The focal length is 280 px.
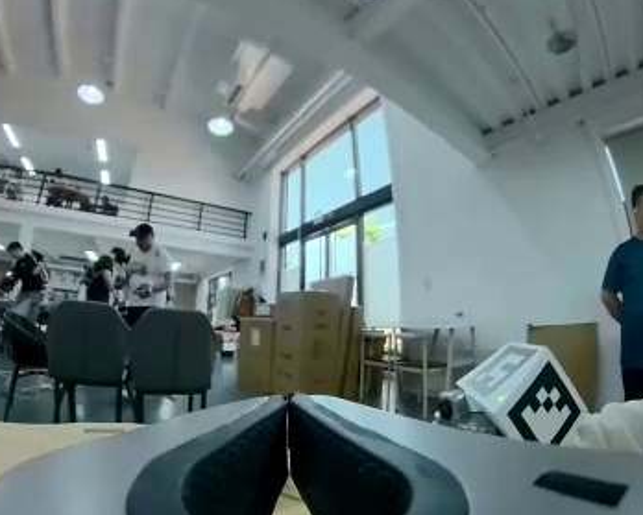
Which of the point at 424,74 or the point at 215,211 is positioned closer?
the point at 424,74

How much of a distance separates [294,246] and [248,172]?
6.673 ft

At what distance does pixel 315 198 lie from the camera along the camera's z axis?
5.56 m

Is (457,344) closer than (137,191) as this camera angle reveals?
Yes

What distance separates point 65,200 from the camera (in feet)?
13.47

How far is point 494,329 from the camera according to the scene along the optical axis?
2.60m

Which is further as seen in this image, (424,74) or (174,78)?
(174,78)

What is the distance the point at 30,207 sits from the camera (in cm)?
343.0

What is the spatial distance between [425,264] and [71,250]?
20.354 feet

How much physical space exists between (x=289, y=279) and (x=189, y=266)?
2137mm

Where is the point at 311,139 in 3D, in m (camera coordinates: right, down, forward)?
(-0.165, -2.420, 5.468)

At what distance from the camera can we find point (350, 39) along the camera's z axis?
1452 millimetres

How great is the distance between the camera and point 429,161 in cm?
334.2

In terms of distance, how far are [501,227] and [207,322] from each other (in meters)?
2.83

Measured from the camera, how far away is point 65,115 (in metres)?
3.86

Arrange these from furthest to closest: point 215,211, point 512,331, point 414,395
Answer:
point 215,211
point 414,395
point 512,331

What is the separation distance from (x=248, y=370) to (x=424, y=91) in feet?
10.34

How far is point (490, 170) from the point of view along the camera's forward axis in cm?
275.0

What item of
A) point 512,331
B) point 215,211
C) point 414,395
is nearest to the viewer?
point 512,331

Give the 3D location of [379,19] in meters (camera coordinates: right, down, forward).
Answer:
(0.384, -1.375, 1.343)

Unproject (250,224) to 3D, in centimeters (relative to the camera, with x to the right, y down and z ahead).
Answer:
(-157.7, -75.2, 606.0)

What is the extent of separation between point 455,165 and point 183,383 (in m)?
3.36

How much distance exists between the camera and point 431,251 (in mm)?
3259
